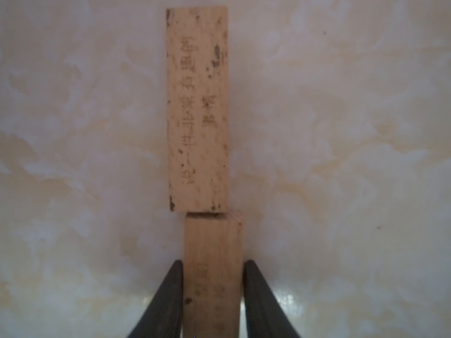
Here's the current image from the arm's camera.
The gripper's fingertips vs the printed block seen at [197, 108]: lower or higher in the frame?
Lower.
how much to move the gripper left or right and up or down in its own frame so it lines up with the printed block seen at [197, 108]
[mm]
6 mm left, 69 mm up.
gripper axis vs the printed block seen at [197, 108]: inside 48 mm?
No
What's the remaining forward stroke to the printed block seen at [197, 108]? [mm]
13 mm forward.
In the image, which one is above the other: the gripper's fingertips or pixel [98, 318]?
The gripper's fingertips.
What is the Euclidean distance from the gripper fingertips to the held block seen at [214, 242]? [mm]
About 24 mm.
